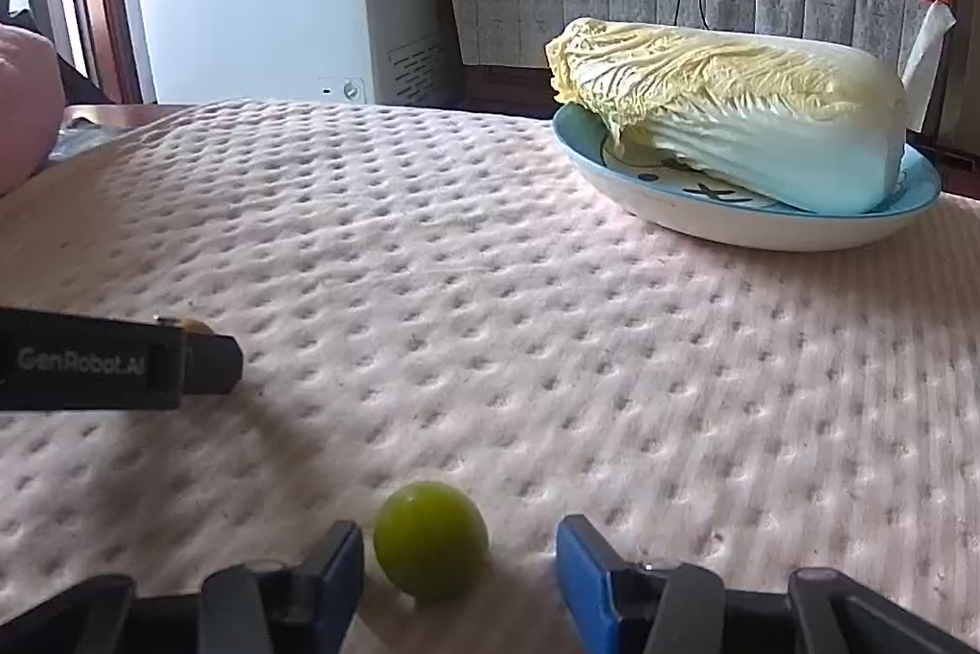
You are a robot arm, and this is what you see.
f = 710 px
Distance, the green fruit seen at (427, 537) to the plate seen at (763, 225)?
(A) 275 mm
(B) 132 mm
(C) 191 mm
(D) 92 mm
C
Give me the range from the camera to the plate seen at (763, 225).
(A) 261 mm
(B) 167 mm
A
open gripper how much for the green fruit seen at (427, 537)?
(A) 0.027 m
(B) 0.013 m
A
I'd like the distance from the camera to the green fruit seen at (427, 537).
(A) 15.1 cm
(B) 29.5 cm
A
